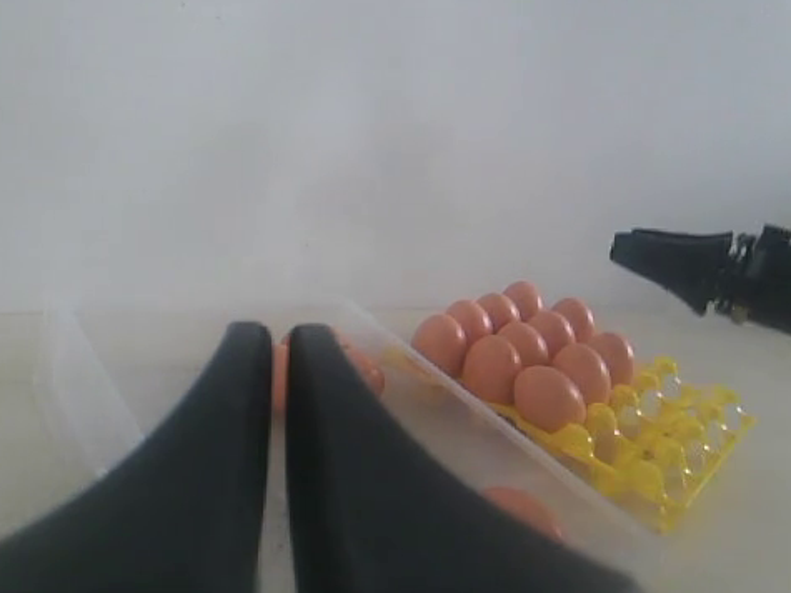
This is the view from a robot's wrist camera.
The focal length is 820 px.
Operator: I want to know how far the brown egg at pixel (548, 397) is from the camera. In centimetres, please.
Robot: The brown egg at pixel (548, 397) lies at roughly 59.3 centimetres from the camera.
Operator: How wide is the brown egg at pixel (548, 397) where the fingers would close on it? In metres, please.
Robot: The brown egg at pixel (548, 397) measures 0.045 metres across.
